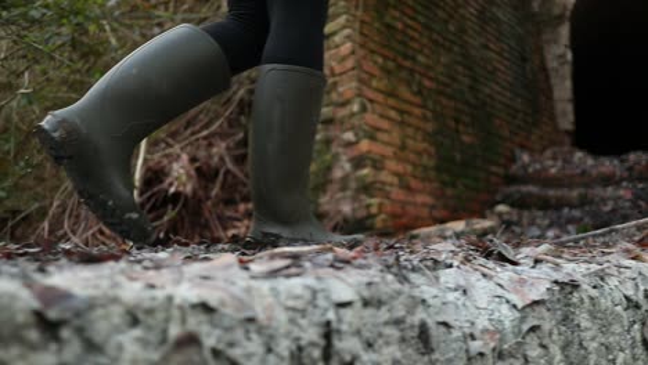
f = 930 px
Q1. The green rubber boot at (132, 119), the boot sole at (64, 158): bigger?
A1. The green rubber boot.

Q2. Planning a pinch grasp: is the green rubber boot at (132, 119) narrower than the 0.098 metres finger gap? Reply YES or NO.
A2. NO.

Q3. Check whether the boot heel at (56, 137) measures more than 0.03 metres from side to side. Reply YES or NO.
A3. YES.

